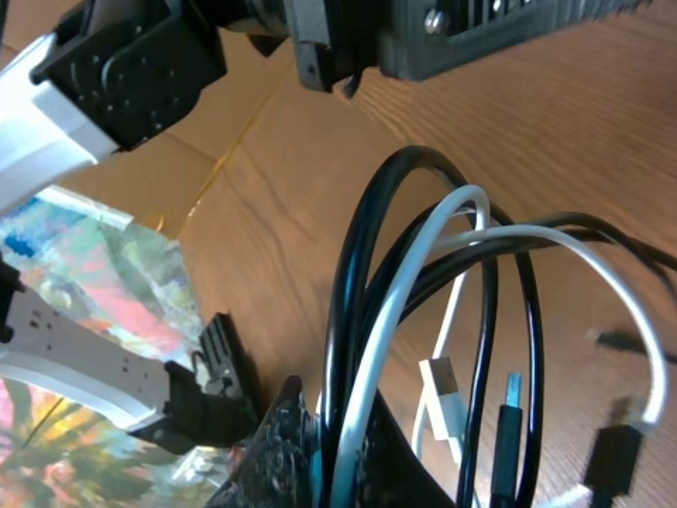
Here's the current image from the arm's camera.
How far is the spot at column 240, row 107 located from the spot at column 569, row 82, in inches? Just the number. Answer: 25.8
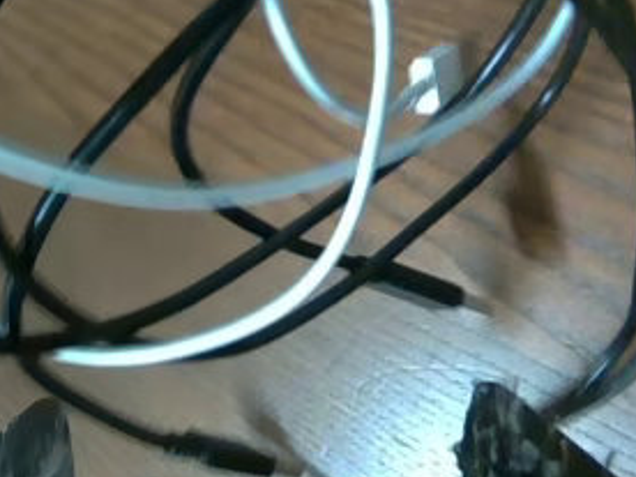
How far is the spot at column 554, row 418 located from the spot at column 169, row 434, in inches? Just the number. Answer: 6.8
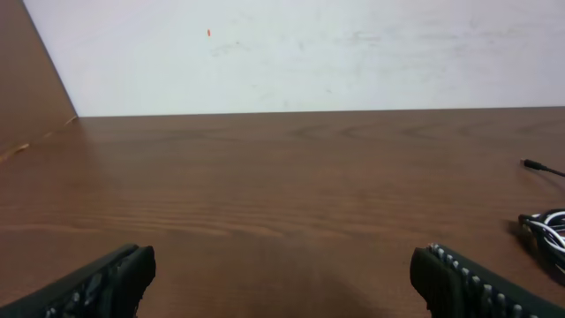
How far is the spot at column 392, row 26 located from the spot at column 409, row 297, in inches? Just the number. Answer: 17.9
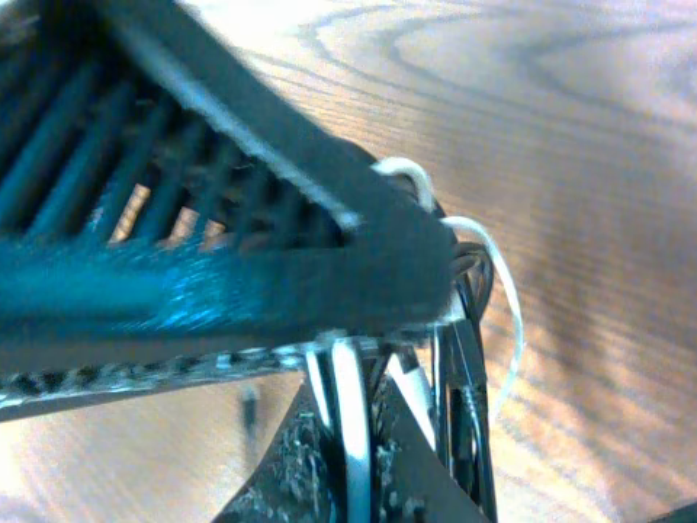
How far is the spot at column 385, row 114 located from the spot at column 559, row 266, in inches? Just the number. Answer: 6.6
